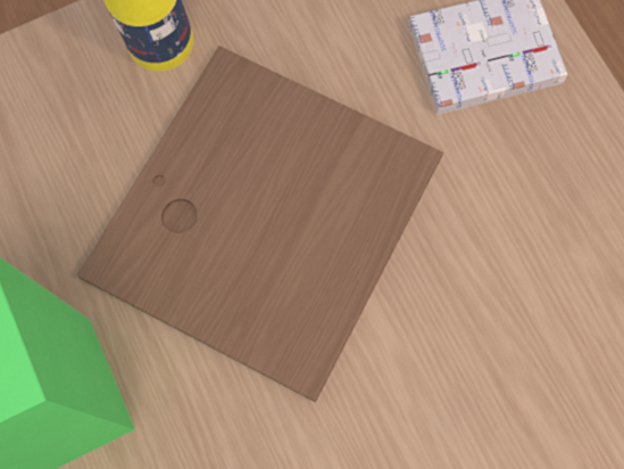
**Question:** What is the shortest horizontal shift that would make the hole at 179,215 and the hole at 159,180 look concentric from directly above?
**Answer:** about 3.3 cm

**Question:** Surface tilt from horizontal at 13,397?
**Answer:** about 0°

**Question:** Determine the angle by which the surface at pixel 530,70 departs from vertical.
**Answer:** about 90°

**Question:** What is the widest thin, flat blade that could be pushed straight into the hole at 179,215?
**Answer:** about 2.8 cm

